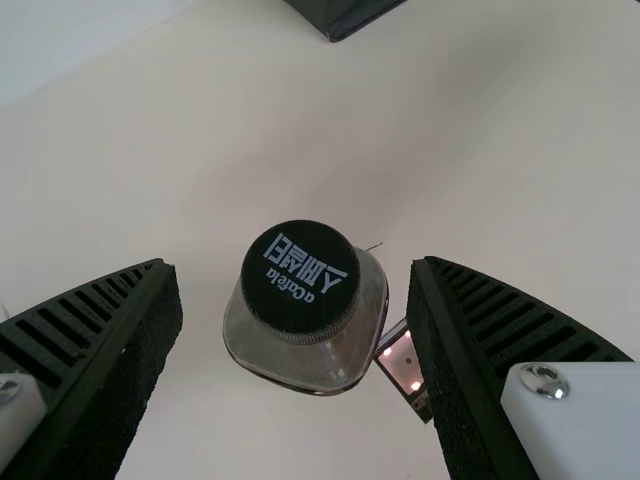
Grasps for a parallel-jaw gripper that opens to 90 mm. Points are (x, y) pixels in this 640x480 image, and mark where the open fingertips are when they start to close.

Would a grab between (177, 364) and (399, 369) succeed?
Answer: No

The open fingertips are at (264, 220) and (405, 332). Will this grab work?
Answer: Yes

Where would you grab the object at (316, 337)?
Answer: [[270, 225], [349, 403]]

